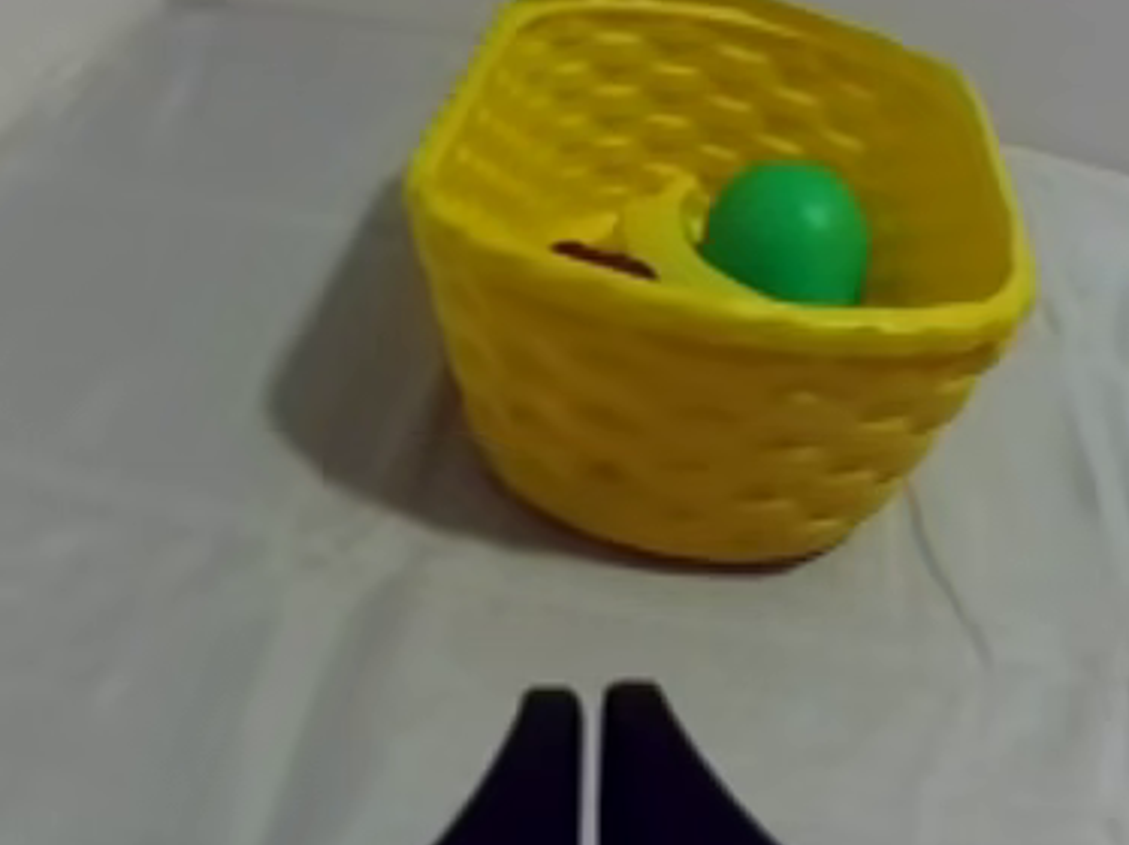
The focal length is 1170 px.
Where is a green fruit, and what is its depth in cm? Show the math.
Pixel: (786, 233)
Endpoints: (704, 220), (872, 241)
Apparent size = sqrt((872 - 704)^2 + (241 - 220)^2) = 169 px
Physical size ≈ 6.8 cm
Depth = focal length * physical size / apparent size = 1170 * 6.8 / 169 = 47.1 cm
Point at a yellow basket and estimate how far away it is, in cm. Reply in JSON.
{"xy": [713, 411], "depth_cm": 32.2}
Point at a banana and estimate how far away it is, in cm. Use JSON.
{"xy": [659, 233], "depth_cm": 45.8}
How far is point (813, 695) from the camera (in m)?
0.341
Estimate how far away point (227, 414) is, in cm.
41.5
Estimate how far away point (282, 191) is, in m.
0.533
